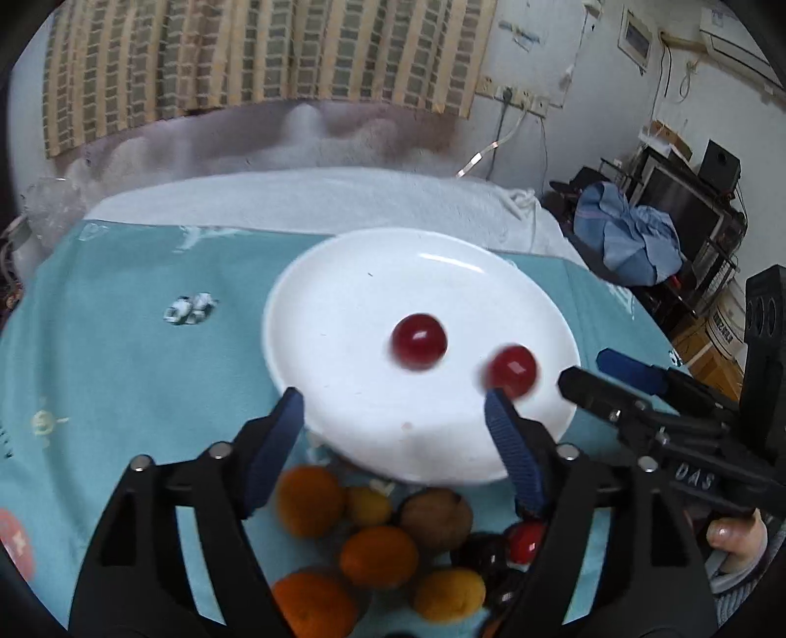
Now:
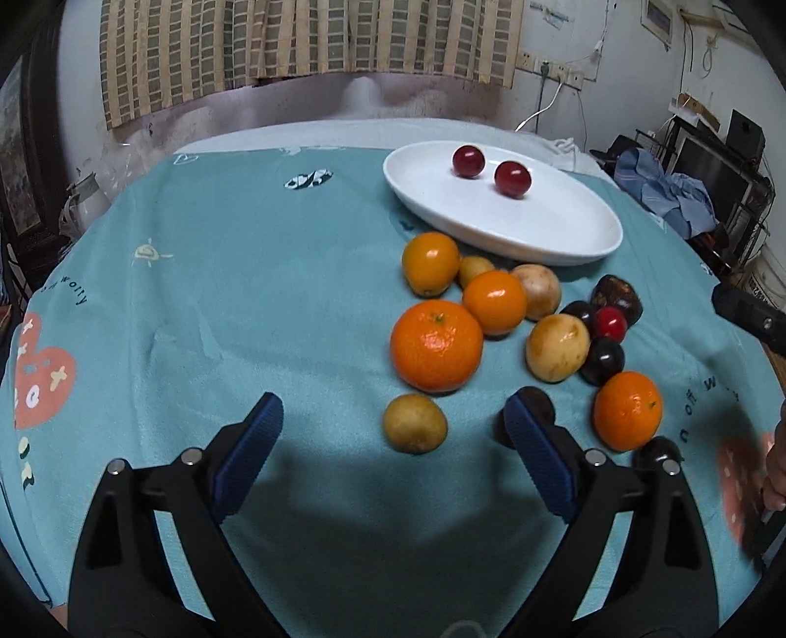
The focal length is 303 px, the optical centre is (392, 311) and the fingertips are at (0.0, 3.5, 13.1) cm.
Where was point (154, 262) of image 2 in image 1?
[50, 436]
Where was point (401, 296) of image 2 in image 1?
[273, 534]
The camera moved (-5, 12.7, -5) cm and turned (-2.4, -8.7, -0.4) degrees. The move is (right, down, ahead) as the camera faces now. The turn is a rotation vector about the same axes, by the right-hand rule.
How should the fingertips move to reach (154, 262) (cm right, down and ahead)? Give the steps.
In image 1: (50, 436)
Lens distortion: too large to triangulate
Estimated depth ≈ 18.5 cm
Right of the camera ≈ -19.1 cm
Down from the camera ≈ -3.9 cm
From the fingertips = (right, down, depth) − fingertips = (-19.1, -3.9, 18.5) − (0.0, 3.5, 13.1) = (-19.1, -7.4, 5.4) cm
Between the fingers? no
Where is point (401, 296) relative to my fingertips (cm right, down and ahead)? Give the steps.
In image 1: (273, 534)
Lens distortion: too large to triangulate
Estimated depth ≈ 19.1 cm
Right of the camera = (x − centre x) × depth ÷ focal length = (401 − 392) × 19.1 ÷ 303 = 0.6 cm
Down from the camera = (y − centre y) × depth ÷ focal length = (296 − 311) × 19.1 ÷ 303 = -0.9 cm
From the fingertips = (right, down, depth) − fingertips = (0.6, -0.9, 19.1) − (0.0, 3.5, 13.1) = (0.6, -4.4, 6.0) cm
Between the fingers? no
